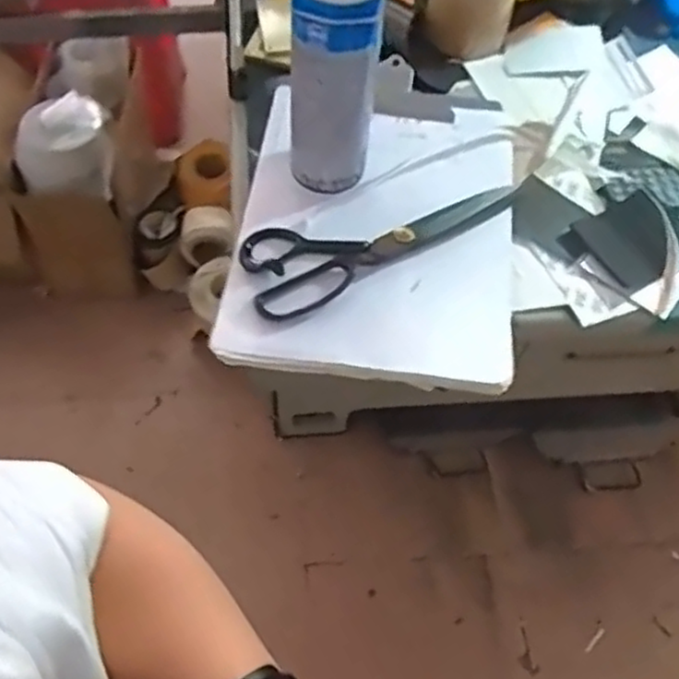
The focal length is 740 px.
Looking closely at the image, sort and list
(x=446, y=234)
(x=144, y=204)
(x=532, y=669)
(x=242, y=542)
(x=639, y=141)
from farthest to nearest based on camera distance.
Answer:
(x=144, y=204) > (x=242, y=542) > (x=532, y=669) > (x=639, y=141) > (x=446, y=234)

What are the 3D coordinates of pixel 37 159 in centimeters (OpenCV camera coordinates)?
(-58.2, -34.7, 140.9)

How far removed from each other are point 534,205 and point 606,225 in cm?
6.2

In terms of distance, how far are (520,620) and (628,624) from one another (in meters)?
0.202

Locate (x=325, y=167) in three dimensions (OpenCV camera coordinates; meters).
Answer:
(-0.012, -0.140, 0.605)

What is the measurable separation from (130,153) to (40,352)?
497 millimetres

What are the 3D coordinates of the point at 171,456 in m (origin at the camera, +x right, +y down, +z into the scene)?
(-0.358, 0.248, 1.550)

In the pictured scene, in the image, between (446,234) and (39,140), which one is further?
(39,140)

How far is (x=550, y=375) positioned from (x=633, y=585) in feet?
1.418

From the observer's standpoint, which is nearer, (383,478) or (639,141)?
(639,141)

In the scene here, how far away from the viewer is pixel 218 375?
160.2cm

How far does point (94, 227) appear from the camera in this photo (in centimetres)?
152.2

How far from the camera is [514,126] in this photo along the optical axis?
27.11 inches

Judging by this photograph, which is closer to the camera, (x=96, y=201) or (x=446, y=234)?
(x=446, y=234)

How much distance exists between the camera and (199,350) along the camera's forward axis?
1.637m

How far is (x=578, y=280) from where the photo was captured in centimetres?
60.4

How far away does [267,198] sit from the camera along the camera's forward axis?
0.675 m

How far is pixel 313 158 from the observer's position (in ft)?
1.958

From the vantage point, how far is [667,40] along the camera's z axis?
0.790 m

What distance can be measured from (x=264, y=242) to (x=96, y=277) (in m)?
1.164

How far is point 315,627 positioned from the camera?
4.509 ft

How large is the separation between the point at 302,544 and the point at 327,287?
3.212 feet

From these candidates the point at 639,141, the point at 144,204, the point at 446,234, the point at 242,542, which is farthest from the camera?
the point at 144,204
